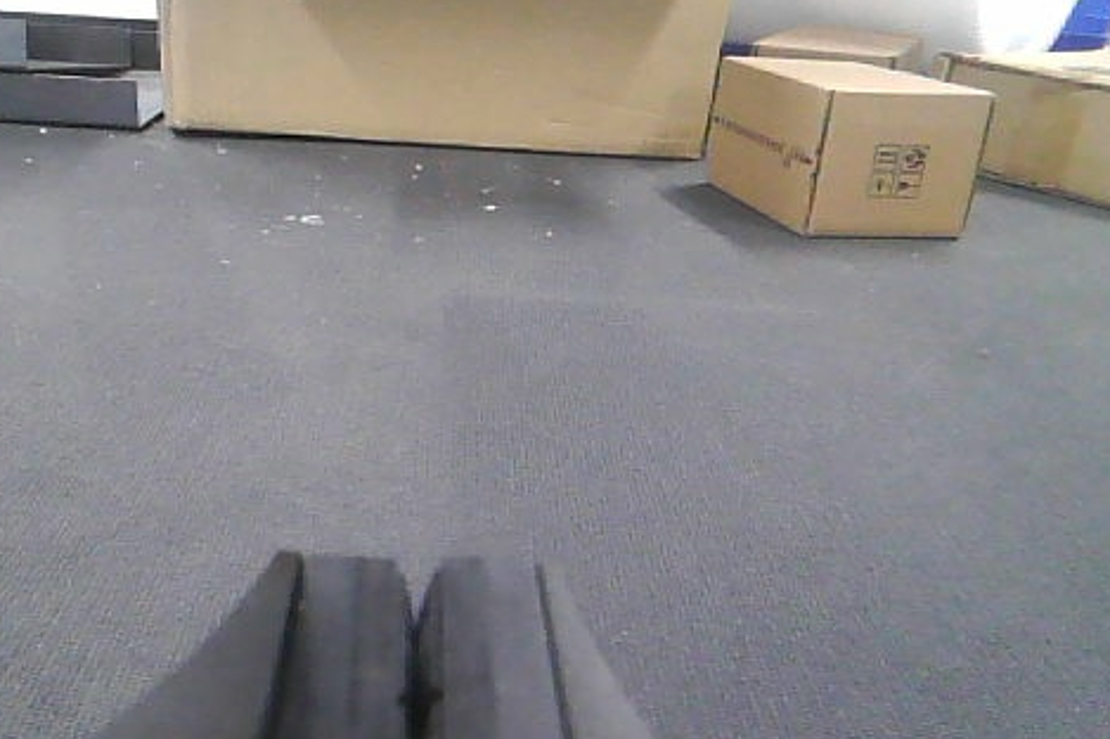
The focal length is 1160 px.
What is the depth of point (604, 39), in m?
0.926
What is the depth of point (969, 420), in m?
0.508
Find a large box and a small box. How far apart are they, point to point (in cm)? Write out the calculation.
Large box: at (453, 8), depth ≈ 90.9 cm
Small box: at (831, 145), depth ≈ 73.4 cm
Difference across the image ≈ 27.0 cm
Depth difference = 90.9 - 73.4 = 17.5 cm
Total distance = √(difference across the image² + depth difference²) = √(27.0² + 17.5²) = 32.2 cm
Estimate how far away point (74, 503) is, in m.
0.402
